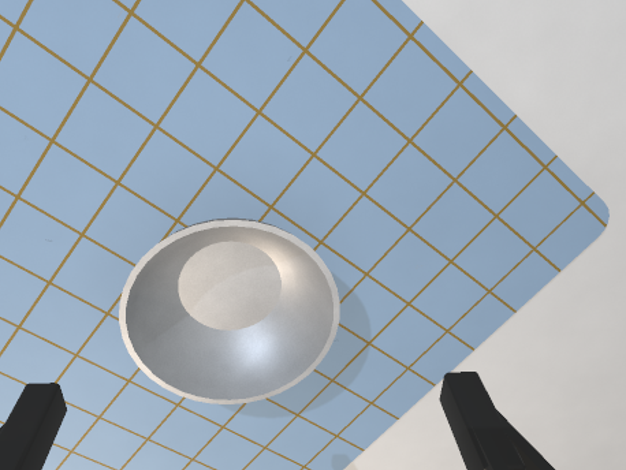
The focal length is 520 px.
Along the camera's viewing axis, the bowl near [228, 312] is 27 cm out.
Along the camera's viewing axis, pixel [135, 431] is 30 cm out.
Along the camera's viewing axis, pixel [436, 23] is 24 cm out.
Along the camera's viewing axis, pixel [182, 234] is 22 cm out.
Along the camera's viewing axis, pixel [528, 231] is 29 cm out.
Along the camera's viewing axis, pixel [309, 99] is 24 cm out.
